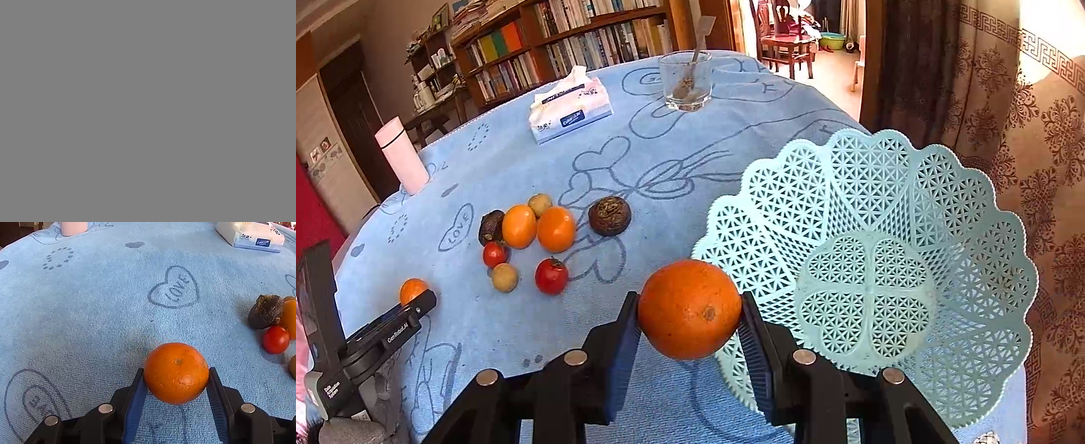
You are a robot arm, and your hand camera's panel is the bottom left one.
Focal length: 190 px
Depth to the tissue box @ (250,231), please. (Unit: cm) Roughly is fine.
Approx. 30 centimetres
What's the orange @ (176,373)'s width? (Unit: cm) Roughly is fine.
Approx. 4 centimetres
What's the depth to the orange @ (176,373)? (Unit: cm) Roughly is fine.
Approx. 10 centimetres
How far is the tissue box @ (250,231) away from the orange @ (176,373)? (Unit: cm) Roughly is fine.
Approx. 31 centimetres
